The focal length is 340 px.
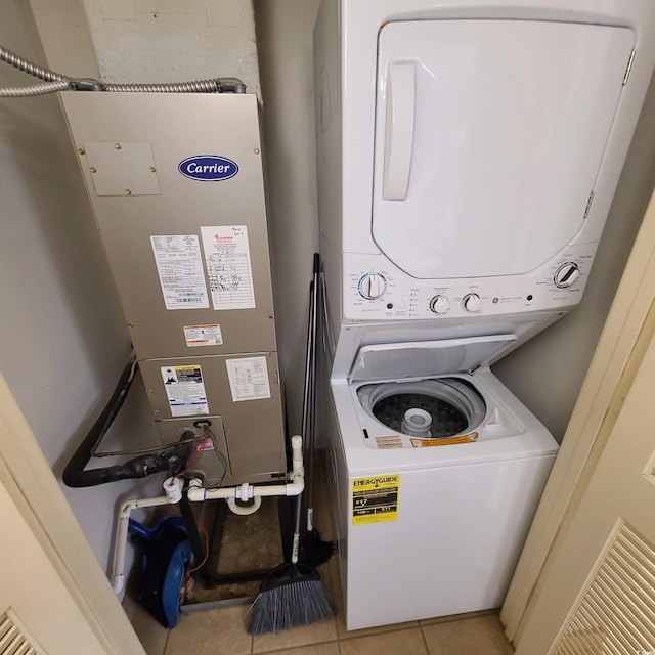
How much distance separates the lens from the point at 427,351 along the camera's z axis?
1.15 meters

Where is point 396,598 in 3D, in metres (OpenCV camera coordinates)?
(0.25, 1.00, 1.25)

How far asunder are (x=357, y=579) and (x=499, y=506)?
0.54 m

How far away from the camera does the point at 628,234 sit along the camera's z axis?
95 cm

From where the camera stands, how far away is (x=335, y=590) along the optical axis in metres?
1.46

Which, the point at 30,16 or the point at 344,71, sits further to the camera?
the point at 30,16

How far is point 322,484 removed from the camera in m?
1.97

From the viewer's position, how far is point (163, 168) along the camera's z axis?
855mm

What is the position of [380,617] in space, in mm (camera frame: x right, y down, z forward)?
(201, 1107, 1289)

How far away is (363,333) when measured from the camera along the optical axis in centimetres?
101

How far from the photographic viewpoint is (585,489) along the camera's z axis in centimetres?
91

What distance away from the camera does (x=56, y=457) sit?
1004 mm

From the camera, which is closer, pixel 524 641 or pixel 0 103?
pixel 0 103

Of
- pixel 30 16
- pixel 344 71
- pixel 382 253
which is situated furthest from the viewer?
pixel 30 16

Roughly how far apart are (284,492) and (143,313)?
0.76 m

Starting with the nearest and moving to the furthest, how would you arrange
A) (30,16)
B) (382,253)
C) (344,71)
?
(344,71) < (382,253) < (30,16)

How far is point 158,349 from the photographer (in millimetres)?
1054

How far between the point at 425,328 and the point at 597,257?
0.57 metres

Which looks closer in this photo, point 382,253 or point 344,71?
point 344,71

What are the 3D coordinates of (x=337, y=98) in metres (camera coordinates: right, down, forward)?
(0.02, -0.53, 0.79)

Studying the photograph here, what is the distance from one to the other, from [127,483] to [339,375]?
99 cm

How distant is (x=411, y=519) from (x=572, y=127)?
3.76ft

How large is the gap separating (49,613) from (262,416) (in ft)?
2.25
